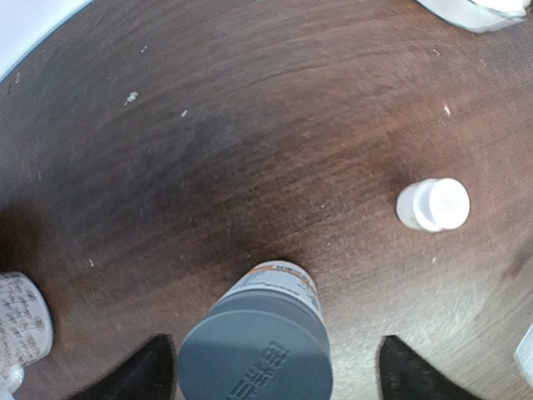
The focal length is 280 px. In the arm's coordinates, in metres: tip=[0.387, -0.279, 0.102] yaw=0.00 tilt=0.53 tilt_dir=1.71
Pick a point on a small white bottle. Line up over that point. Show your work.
Small white bottle: pixel (431, 204)
Going straight down, the gripper lands at: (277, 353)
Offset right in the picture ~ 0.078 m
Offset up in the picture ~ 0.059 m
Picture right, in the arm's axes = (cos(yaw), sin(yaw)) = (cos(0.00), sin(0.00)) = (1.000, 0.000)
Picture up, in the arm's axes = (-sin(yaw), cos(yaw)) = (0.000, 1.000)
Move = offset right * picture right + offset up * picture up = 0.078 * (1.000, 0.000) + 0.059 * (0.000, 1.000) = (0.078, 0.059) m
Goal = tip + move = (0.387, -0.279) + (0.078, 0.059) = (0.465, -0.220) m
Distance to move = sqrt(0.078**2 + 0.059**2) = 0.098 m
Lined up to begin with (within 0.02 m)? 0.098 >= 0.02, so no
